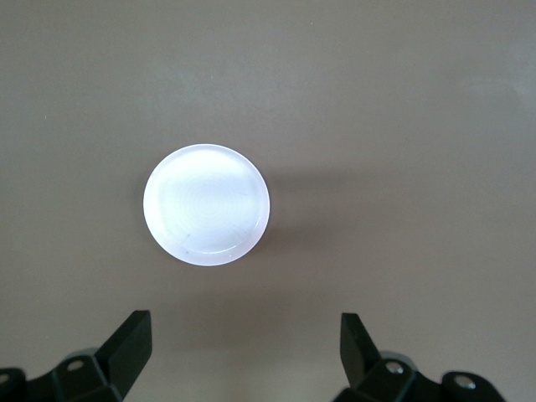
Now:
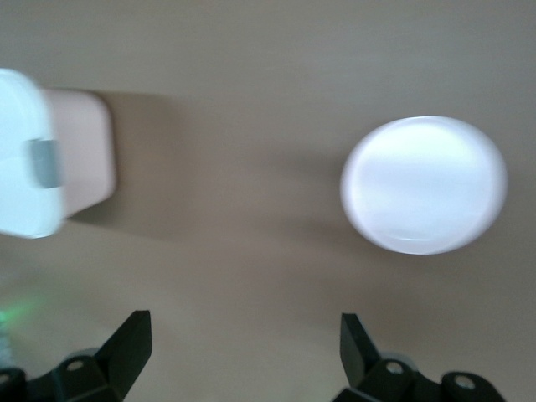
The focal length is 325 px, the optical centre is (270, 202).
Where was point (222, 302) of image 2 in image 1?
hidden
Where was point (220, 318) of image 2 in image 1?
hidden
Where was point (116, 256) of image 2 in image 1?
out of view
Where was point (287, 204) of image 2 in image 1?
[97, 245]
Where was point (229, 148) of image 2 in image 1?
[20, 199]
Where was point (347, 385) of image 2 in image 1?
on the gripper
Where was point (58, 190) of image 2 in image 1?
out of view
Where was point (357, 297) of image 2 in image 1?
[187, 317]
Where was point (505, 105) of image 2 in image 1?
[259, 127]
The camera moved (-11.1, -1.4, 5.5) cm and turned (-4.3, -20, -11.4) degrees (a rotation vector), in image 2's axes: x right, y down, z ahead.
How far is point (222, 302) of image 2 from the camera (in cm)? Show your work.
Match in image 1: hidden, so can't triangulate
Depth by eye: about 59.2 cm
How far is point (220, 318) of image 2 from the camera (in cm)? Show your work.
Match in image 1: hidden, so can't triangulate
Depth by eye: about 60.2 cm
